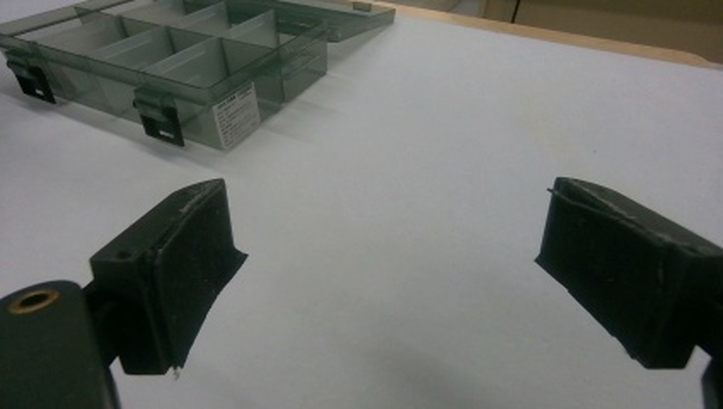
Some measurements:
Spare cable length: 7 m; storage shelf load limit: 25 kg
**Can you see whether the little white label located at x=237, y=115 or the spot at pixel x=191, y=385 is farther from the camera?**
little white label located at x=237, y=115

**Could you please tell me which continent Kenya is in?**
Africa

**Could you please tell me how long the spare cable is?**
7 m

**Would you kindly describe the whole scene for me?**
Two dark gripper fingers reach in from the left and right sides over a white surface. A see-through plastic box with divided compartments and dark latches sits at the upper left. The surface between the fingers is empty.

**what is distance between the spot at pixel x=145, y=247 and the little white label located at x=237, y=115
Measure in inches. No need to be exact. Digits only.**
7

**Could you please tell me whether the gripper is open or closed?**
The gripper is open.

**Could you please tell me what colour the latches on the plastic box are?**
The latches are black.

